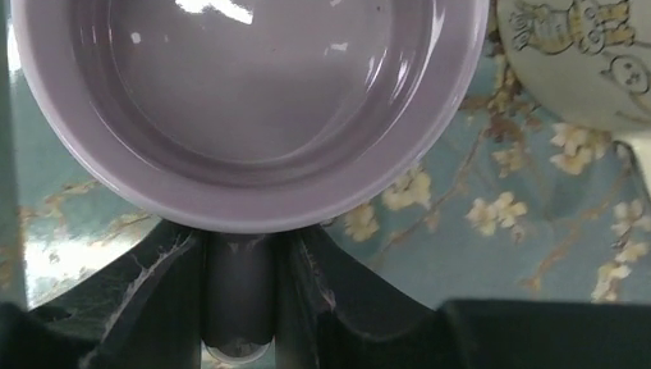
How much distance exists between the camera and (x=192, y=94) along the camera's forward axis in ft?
0.39

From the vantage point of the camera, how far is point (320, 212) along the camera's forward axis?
0.10 metres

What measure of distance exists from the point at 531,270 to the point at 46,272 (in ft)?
0.63

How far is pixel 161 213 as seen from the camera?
94mm

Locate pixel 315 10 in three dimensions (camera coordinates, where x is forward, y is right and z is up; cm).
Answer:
(12.1, -0.2, 3.9)

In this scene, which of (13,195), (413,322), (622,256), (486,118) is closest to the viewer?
(413,322)

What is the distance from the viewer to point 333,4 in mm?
121

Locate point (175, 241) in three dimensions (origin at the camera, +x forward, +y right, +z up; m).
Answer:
(0.106, -0.029, -0.011)

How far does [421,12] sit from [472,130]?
0.12 metres

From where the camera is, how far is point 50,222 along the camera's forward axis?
0.19 m

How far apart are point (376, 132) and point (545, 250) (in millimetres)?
158

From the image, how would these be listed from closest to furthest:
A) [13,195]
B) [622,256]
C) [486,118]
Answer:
1. [13,195]
2. [486,118]
3. [622,256]

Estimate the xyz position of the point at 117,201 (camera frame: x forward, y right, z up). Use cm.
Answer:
(19.9, -7.8, -0.7)

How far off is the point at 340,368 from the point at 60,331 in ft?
0.11

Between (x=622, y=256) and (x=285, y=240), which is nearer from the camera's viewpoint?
(x=285, y=240)

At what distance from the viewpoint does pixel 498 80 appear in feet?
0.74

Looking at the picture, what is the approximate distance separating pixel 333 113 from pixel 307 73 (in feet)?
0.04

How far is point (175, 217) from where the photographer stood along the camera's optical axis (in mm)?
95

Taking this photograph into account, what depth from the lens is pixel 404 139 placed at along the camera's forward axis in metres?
0.10

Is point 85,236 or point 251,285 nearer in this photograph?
point 251,285

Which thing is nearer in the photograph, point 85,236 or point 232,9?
point 232,9

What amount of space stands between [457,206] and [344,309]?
16.0 cm

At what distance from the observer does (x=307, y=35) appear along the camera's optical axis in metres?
0.12
